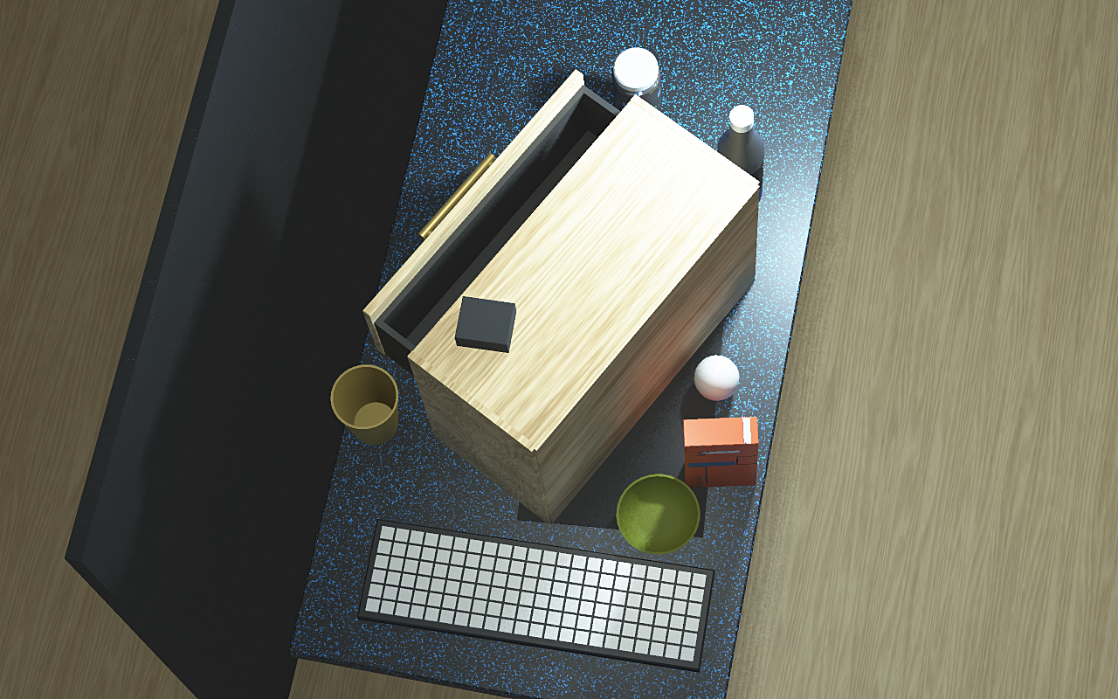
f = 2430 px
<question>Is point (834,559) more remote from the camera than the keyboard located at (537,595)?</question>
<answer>yes</answer>
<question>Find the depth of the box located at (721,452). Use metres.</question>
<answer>2.96 m</answer>
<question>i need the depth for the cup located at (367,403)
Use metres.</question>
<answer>3.15 m</answer>
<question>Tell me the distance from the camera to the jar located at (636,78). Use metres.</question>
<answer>3.16 m</answer>
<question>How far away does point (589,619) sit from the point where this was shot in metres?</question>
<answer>3.03 m</answer>
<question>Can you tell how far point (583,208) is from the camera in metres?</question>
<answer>2.91 m</answer>
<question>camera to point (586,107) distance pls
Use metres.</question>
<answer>3.03 m</answer>
